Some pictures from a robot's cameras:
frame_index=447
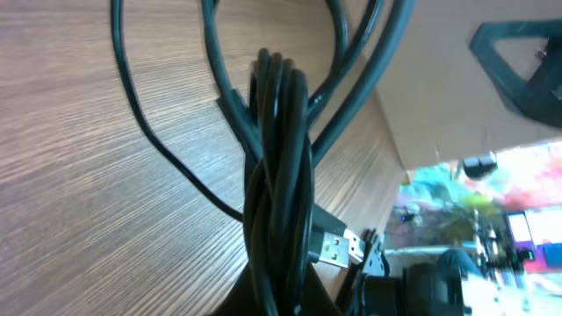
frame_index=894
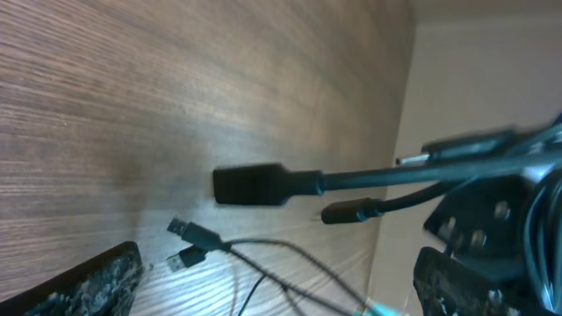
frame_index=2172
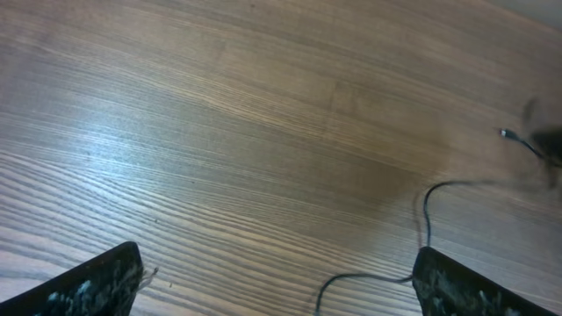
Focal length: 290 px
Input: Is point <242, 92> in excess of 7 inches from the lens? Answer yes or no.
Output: Yes.
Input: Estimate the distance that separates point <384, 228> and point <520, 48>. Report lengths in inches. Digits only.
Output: 17.5
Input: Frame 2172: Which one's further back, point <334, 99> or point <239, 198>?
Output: point <334, 99>
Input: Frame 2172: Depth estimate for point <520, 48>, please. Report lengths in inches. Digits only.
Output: 20.1
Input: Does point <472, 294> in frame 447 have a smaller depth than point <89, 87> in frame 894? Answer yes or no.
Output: No.
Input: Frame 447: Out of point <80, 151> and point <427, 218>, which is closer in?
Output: point <80, 151>
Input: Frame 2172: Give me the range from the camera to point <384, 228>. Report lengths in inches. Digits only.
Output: 14.1
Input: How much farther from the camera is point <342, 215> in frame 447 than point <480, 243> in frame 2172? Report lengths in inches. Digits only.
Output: 5.8
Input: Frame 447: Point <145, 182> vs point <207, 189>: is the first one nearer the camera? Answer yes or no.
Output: Yes.
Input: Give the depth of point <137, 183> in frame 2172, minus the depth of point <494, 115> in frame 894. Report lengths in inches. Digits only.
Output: -14.3
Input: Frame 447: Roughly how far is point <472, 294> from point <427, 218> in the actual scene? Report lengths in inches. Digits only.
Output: 88.9
